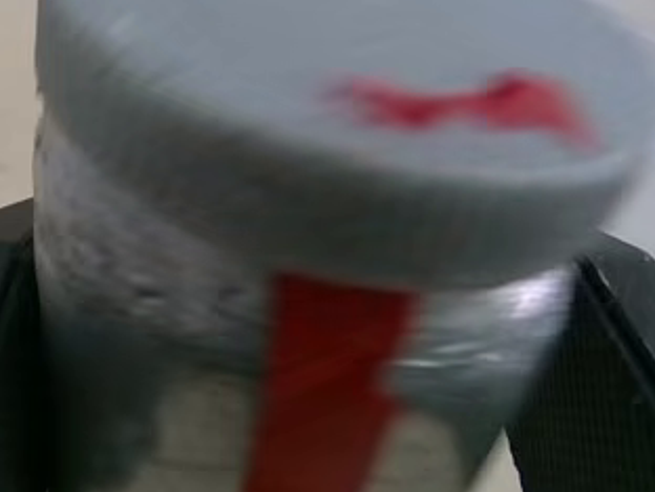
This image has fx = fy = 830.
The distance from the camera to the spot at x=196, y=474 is six centimetres.
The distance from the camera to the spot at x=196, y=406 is six centimetres.
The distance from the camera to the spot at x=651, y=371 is seven centimetres.
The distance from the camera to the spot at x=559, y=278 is six centimetres.
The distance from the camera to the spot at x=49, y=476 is eight centimetres.
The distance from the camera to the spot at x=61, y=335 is seven centimetres.
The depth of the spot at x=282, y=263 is five centimetres.
